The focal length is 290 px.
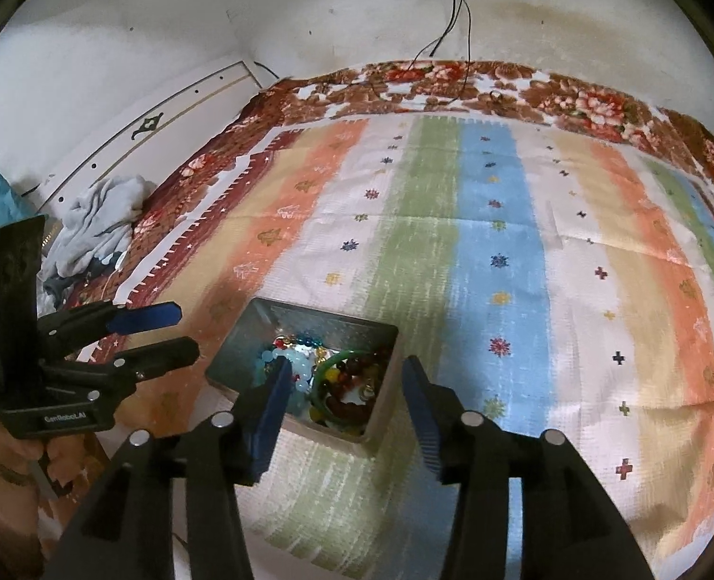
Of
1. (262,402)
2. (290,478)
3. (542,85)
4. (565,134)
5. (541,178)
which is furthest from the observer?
(542,85)

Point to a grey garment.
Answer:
(97, 218)

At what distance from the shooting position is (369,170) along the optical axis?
48.9cm

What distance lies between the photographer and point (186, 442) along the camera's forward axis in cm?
6.3

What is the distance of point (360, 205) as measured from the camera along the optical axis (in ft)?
1.41

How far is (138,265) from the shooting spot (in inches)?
17.57

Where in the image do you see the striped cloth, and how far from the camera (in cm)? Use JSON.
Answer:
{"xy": [490, 234], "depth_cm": 34.3}

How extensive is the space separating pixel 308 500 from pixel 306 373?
0.394 feet

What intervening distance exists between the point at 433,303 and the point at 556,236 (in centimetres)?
20.3

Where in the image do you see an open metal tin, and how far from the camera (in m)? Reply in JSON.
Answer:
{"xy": [235, 351], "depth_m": 0.239}

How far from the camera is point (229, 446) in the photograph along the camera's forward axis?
6.9 centimetres

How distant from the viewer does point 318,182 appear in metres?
0.50

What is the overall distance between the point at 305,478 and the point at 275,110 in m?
1.05

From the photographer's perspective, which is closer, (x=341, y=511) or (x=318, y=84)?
(x=341, y=511)

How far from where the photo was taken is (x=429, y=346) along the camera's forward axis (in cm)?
26.9

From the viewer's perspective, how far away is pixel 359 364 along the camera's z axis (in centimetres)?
26.2

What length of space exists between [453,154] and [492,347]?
1.275ft

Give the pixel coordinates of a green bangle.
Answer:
(343, 356)

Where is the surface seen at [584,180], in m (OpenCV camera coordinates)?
(0.413, -0.199, 0.376)

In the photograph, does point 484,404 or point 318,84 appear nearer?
point 484,404

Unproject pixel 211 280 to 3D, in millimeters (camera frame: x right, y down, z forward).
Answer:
(-210, -15, 384)
